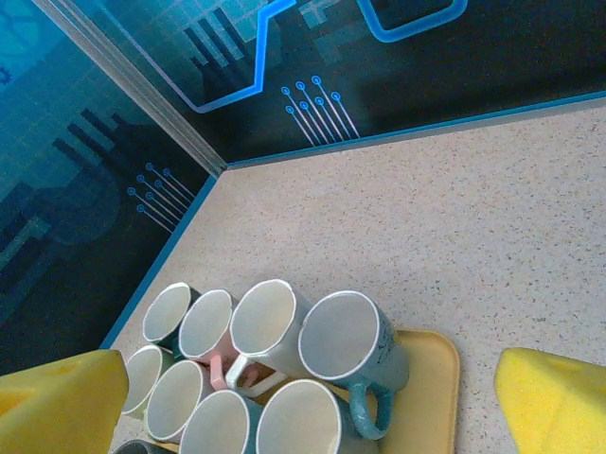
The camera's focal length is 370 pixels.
Looking at this photo, would you say the point at (443, 175) is nearer to the camera than the point at (531, 182)? -> Nope
Distance of the point at (19, 306) from the lens? -> About 66.4 cm from the camera.
Looking at this photo, what's the depth of the point at (472, 339)? -> Close to 36.2 cm.
How far are the point at (84, 160) and the point at (472, 339) from each other? -> 76.7 cm
I'm checking: the point at (391, 43) further than 100 cm from the camera? -> Nope
